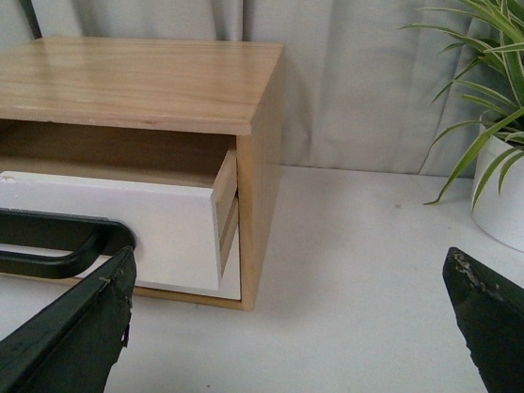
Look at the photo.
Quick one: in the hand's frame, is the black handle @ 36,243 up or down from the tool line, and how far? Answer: Down by 9.6 cm.
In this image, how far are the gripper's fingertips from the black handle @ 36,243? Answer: 21.3 cm.
